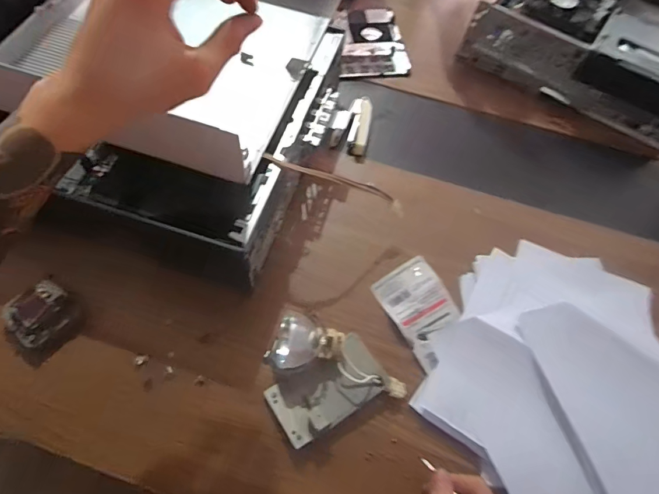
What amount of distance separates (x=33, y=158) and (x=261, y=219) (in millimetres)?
193

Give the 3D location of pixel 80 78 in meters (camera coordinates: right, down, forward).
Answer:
(-0.137, -0.092, 0.219)

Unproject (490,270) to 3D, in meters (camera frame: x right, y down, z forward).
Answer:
(0.185, 0.027, 0.480)

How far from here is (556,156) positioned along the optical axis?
61.6 centimetres

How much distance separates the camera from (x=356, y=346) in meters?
0.423

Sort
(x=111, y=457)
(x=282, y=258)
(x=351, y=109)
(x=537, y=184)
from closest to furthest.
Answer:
1. (x=111, y=457)
2. (x=282, y=258)
3. (x=351, y=109)
4. (x=537, y=184)

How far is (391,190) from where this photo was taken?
544 mm

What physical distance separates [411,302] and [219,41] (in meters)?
0.313

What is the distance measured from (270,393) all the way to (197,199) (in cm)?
22.2

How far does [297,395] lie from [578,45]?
590 millimetres

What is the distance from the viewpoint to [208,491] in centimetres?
37.3

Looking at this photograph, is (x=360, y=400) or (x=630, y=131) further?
(x=630, y=131)

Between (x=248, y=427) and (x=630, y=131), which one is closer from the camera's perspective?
(x=248, y=427)

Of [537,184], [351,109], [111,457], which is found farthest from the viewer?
[537,184]

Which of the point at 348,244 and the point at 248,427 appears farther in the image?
the point at 348,244

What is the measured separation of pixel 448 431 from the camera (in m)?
0.395

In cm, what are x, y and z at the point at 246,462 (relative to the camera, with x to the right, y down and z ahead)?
(-7.8, 20.2, 37.9)

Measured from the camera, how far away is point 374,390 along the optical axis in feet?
1.303

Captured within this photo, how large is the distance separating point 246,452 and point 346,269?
21.6 centimetres

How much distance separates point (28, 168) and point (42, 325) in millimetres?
237

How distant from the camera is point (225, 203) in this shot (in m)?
0.459

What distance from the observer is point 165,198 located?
0.440 metres

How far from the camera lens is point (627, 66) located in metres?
0.561
